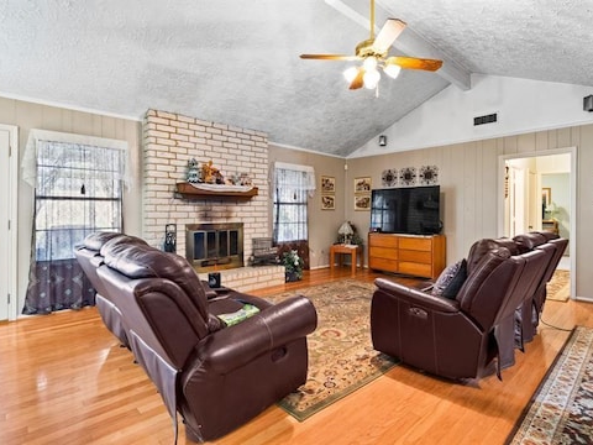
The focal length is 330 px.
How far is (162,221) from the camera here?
4769 millimetres

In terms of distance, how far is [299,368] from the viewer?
2.16m

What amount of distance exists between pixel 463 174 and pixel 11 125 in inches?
257

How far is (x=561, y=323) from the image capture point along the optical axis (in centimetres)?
362

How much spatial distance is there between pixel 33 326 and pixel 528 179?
29.9ft

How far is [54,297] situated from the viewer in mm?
4101

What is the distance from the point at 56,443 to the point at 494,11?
15.1 ft

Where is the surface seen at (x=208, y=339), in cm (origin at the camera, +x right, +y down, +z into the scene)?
(-46, 61, 172)

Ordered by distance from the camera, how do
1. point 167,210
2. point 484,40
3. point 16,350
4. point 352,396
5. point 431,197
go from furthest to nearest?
1. point 431,197
2. point 167,210
3. point 484,40
4. point 16,350
5. point 352,396

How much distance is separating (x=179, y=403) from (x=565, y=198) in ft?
36.2

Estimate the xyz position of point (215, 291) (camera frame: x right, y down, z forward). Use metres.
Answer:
(-0.77, 0.66, 3.18)

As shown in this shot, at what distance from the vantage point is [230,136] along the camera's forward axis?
215 inches

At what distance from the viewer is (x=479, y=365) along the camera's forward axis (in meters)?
2.19

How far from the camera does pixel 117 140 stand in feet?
15.0

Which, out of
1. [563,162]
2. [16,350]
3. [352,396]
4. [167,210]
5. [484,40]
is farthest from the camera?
[563,162]

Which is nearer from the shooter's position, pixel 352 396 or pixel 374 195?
pixel 352 396

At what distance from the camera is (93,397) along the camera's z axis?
225 cm

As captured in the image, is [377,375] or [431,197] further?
[431,197]

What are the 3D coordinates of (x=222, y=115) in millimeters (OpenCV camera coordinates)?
(-1135, -1658, 5158)

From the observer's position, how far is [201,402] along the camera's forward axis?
5.57 feet

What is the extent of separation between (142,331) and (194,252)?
345 cm

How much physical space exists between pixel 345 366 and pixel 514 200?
226 inches
